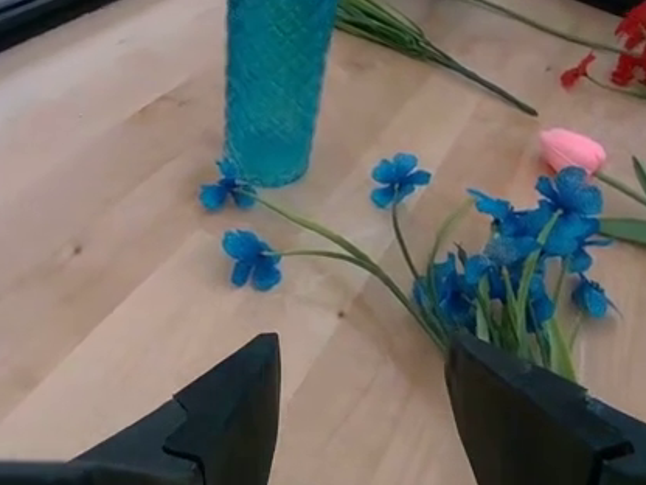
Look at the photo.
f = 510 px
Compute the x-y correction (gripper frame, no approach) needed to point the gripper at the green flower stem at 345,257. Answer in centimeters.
right: 0.6 centimeters, down: 3.1 centimeters
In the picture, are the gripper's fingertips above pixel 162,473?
yes
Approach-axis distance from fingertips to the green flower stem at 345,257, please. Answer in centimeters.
17.3 centimeters
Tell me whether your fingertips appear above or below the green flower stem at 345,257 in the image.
below
